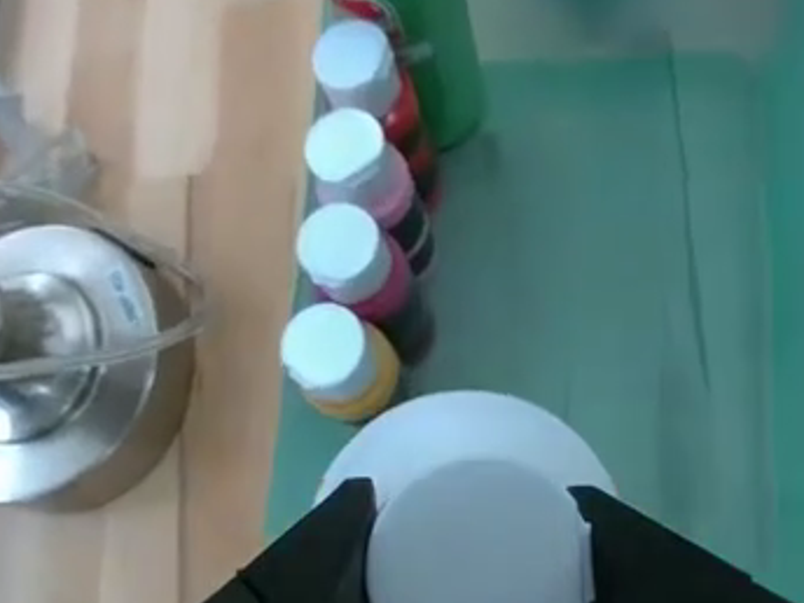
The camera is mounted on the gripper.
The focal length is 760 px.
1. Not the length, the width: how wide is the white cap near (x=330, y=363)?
2.6 centimetres
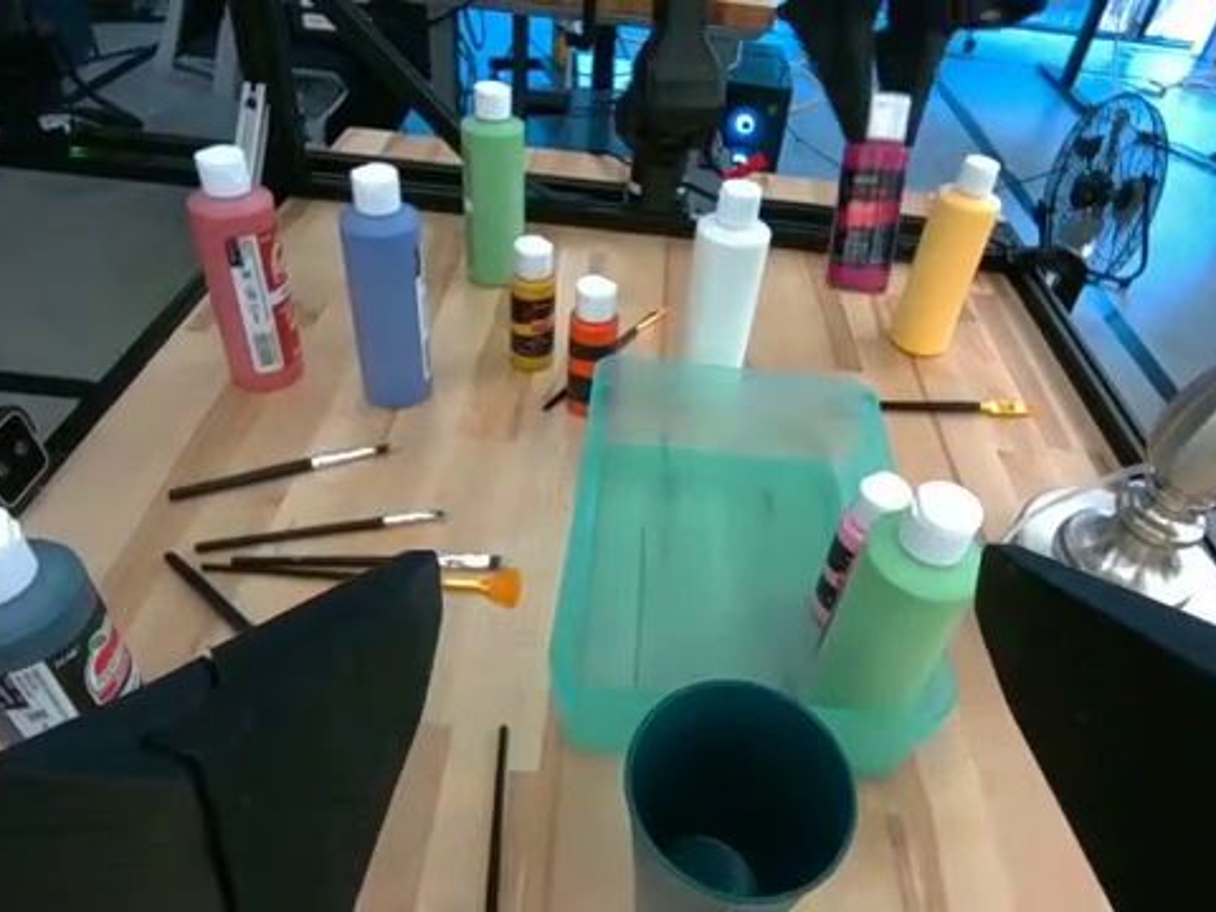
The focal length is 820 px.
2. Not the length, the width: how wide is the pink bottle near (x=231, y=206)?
4.7 centimetres
